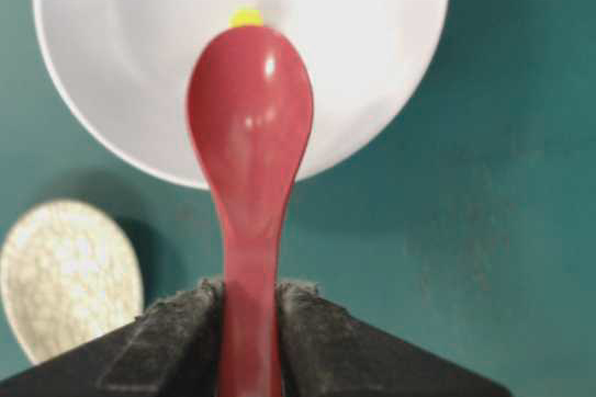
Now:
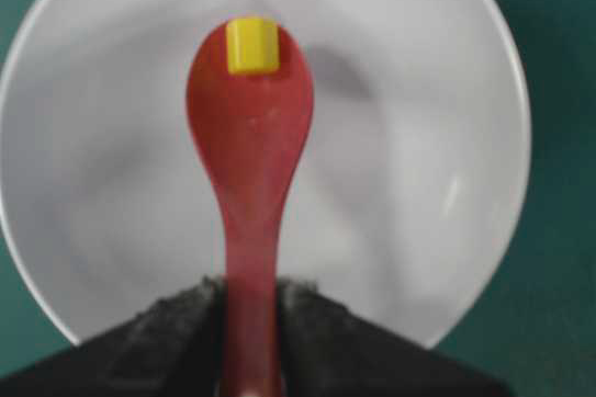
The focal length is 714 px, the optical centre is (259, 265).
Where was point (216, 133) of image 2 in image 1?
moved
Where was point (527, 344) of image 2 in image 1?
[454, 161]
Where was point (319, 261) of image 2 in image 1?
hidden
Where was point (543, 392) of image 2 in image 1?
[462, 200]
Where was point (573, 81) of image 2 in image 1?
out of view
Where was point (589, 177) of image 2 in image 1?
[524, 29]
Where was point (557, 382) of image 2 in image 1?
[474, 193]
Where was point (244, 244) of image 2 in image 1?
moved
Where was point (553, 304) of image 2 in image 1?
[480, 130]
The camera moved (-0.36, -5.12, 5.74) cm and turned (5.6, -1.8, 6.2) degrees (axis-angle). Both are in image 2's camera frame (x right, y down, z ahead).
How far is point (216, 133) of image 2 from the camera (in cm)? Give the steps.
In image 1: it moved, so can't triangulate
Depth ≈ 16.3 cm
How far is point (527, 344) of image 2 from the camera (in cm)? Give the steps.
In image 1: (454, 161)
Lens distortion: small
Corrected for the turn = (454, 161) rotated by (-5.6, 1.8, -6.2) degrees = (467, 209)
Parallax in y = 209 - 344 = -135 px
Pixels from centre = 209 - 265 = -56 px
Depth = (focal length × move down - pixels from centre × move ahead) / parallax = (714 × (-5.12) - (-56) × 5.74) / (-135) = (-3655.68 - (-321.44)) / (-135) = -3334.24 / (-135) = 24.7 cm
